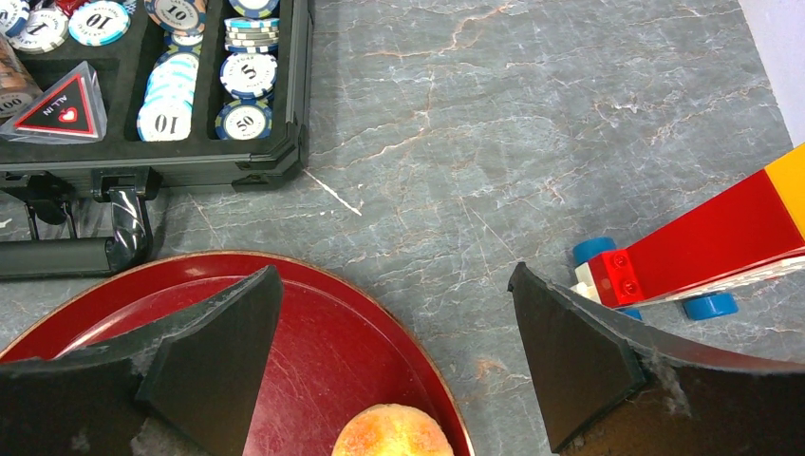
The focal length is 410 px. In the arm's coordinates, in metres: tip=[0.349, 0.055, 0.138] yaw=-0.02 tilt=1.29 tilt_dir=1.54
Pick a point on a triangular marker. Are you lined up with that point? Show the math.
Triangular marker: pixel (63, 119)
Where the gripper would land if lowered straight down: (393, 325)
Error right in the image: about -0.216 m
Error up in the image: about 0.127 m
Image right, in the arm's axes = (cos(yaw), sin(yaw)) = (cos(-0.02), sin(-0.02)) = (1.000, -0.020)
Image up, in the arm's axes = (-sin(yaw), cos(yaw)) = (0.020, 1.000)
Move = error right * image right + error up * image up = -0.216 * (1.000, -0.020) + 0.127 * (0.020, 1.000) = (-0.213, 0.131) m
New position = tip + move = (0.349, 0.055) + (-0.213, 0.131) = (0.136, 0.186) m
Length of the move = sqrt((-0.213)^2 + 0.131^2) = 0.250 m
Lined up (within 0.02 m)? 0.250 >= 0.02, so no
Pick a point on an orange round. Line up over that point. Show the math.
Orange round: pixel (392, 429)
Where the gripper would land if lowered straight down: (393, 325)
Error right in the image: about -0.001 m
Error up in the image: about -0.055 m
Image right, in the arm's axes = (cos(yaw), sin(yaw)) = (cos(-0.02), sin(-0.02)) = (1.000, -0.020)
Image up, in the arm's axes = (-sin(yaw), cos(yaw)) = (0.020, 1.000)
Move = error right * image right + error up * image up = -0.001 * (1.000, -0.020) + (-0.055) * (0.020, 1.000) = (-0.002, -0.055) m
New position = tip + move = (0.349, 0.055) + (-0.002, -0.055) = (0.347, 0.000) m
Length of the move = sqrt((-0.002)^2 + (-0.055)^2) = 0.055 m
Lined up already (within 0.02 m)? 0.055 >= 0.02, so no
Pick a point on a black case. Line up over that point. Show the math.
Black case: pixel (116, 170)
Where the gripper would land if lowered straight down: (393, 325)
Error right in the image: about -0.173 m
Error up in the image: about 0.090 m
Image right, in the arm's axes = (cos(yaw), sin(yaw)) = (cos(-0.02), sin(-0.02)) = (1.000, -0.020)
Image up, in the arm's axes = (-sin(yaw), cos(yaw)) = (0.020, 1.000)
Move = error right * image right + error up * image up = -0.173 * (1.000, -0.020) + 0.090 * (0.020, 1.000) = (-0.171, 0.093) m
New position = tip + move = (0.349, 0.055) + (-0.171, 0.093) = (0.178, 0.148) m
Length of the move = sqrt((-0.171)^2 + 0.093^2) = 0.195 m
Lined up already (within 0.02 m)? 0.195 >= 0.02, so no
